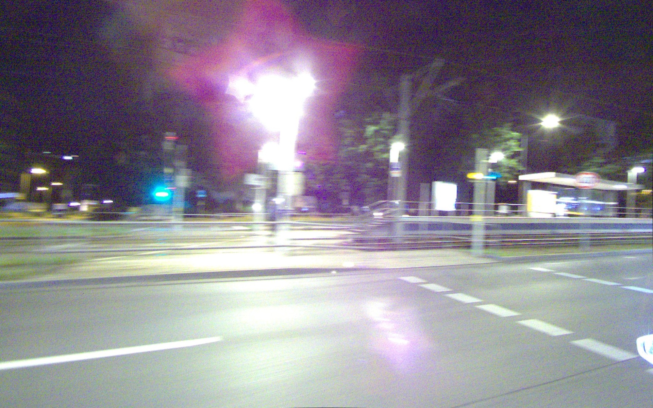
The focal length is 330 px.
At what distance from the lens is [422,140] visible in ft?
188

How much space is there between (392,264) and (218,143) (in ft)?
105

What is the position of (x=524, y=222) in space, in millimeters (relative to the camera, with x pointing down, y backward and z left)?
(1080, -23339, -13601)

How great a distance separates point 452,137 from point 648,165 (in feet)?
111

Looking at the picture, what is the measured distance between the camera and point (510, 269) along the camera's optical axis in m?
8.04

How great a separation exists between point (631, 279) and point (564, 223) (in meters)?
20.9

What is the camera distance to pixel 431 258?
903 cm

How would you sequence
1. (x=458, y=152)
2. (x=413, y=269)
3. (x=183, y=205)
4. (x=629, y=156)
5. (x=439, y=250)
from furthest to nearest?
(x=629, y=156), (x=183, y=205), (x=458, y=152), (x=439, y=250), (x=413, y=269)

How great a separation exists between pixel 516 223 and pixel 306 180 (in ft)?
67.4

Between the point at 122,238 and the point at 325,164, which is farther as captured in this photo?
the point at 325,164

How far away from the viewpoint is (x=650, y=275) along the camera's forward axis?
766 cm

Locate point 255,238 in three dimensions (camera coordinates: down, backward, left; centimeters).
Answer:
(125, -1372, 301)

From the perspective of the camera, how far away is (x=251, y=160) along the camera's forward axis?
3664cm

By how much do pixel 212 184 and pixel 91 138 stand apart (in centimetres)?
1363

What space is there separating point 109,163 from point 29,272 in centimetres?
3544

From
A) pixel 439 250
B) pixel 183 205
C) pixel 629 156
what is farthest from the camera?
pixel 629 156

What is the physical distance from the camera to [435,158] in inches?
1783

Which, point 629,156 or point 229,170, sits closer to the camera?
point 229,170

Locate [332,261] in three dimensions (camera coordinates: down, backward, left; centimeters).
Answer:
(123, -778, -7)

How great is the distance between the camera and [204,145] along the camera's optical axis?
115ft

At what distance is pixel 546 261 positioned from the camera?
920 cm

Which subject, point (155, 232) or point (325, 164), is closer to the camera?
point (155, 232)

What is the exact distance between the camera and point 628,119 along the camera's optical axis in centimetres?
5015
